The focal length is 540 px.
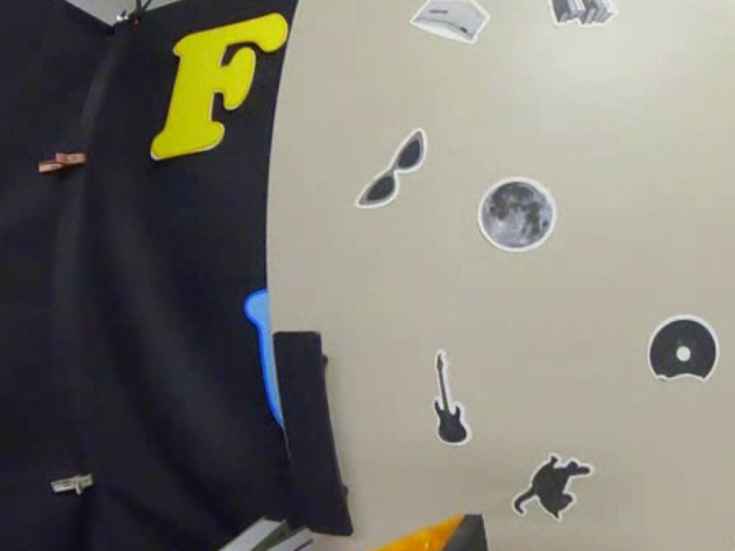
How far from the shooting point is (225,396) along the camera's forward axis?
3.002 feet

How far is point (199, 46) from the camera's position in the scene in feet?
3.210

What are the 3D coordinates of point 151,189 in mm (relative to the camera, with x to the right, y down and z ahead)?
(-438, -182, 978)

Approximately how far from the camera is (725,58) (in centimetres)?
25.1

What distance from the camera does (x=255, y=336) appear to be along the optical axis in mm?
894

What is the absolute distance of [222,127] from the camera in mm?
940

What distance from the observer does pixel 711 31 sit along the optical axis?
0.835 feet

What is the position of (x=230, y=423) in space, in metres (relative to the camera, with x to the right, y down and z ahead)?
(-0.264, 0.283, 0.912)

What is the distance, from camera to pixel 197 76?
0.971 metres

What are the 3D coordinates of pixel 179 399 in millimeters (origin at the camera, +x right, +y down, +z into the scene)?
(-366, 240, 931)

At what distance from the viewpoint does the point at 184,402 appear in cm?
93.0

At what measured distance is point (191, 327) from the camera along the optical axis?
3.080 ft
